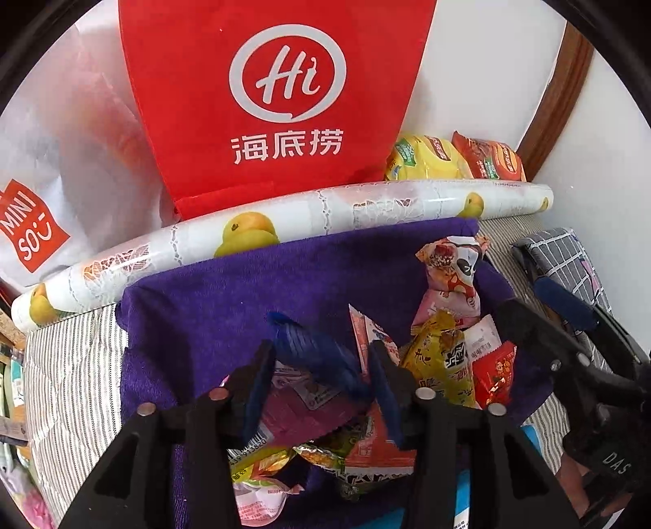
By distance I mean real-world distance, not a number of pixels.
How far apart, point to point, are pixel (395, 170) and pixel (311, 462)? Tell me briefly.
Pixel (395, 170) and pixel (311, 462) are 11.6 in apart.
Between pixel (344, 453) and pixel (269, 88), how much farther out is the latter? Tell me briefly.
Depth-wise, pixel (269, 88) exceeds pixel (344, 453) by 1.4 in.
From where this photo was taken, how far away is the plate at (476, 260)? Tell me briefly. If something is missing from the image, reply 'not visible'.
not visible
